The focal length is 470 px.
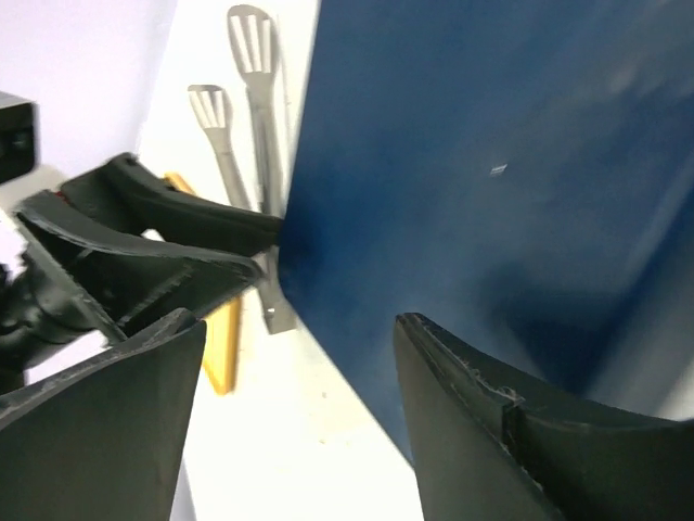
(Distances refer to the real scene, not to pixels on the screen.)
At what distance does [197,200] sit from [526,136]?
0.675 ft

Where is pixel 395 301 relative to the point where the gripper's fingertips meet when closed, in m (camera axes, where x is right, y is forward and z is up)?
(0.036, 0.047, 0.001)

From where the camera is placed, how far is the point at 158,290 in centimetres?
23.6

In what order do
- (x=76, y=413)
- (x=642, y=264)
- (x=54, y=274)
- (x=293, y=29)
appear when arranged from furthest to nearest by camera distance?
1. (x=293, y=29)
2. (x=54, y=274)
3. (x=642, y=264)
4. (x=76, y=413)

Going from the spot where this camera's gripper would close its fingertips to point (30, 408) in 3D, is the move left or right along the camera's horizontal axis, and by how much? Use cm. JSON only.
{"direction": "left", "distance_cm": 3.1}

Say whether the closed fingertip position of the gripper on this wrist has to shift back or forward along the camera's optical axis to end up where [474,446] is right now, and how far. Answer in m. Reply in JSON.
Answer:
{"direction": "back", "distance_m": 0.064}

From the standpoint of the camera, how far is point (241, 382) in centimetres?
55.0

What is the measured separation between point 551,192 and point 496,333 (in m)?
0.047

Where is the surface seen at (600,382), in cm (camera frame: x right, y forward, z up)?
(6.8, 13.2, -3.3)

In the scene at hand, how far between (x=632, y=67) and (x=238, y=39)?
32.2 centimetres

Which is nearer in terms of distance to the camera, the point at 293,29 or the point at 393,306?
the point at 393,306

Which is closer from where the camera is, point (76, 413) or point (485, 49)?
point (76, 413)

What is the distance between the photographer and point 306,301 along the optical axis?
0.257 metres

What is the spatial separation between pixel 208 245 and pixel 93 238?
0.257 ft

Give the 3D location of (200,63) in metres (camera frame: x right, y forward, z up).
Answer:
(-0.178, 0.552, 0.237)

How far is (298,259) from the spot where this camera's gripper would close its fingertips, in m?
0.114

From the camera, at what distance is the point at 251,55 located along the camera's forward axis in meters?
0.374

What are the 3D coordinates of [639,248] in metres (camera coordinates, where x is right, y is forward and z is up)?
(0.072, 0.122, 0.003)

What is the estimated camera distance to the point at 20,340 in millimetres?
273

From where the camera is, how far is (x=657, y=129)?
117 millimetres

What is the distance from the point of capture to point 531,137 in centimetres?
14.2

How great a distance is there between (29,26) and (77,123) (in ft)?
0.774

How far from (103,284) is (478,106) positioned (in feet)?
0.646

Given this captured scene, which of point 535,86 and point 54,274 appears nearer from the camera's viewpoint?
point 535,86

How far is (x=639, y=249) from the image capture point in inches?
4.81

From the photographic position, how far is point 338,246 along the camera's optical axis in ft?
0.743

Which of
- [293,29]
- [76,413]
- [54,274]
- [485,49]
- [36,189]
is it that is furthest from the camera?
[293,29]
